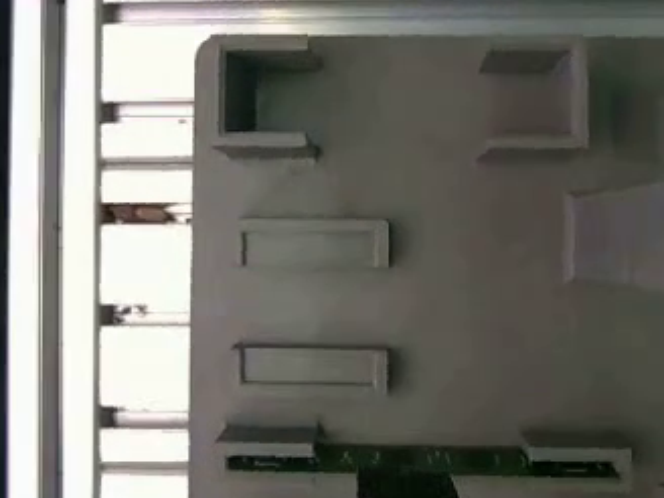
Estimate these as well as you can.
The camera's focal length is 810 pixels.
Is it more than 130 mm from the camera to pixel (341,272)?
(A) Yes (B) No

A

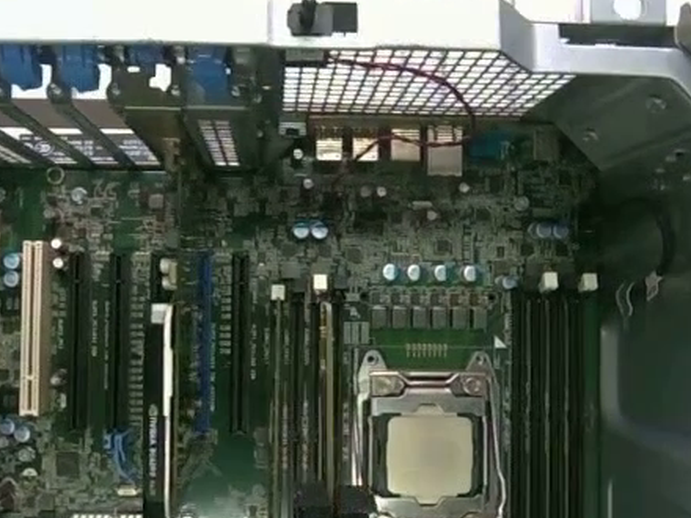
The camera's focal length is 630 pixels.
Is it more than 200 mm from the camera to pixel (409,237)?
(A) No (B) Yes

B

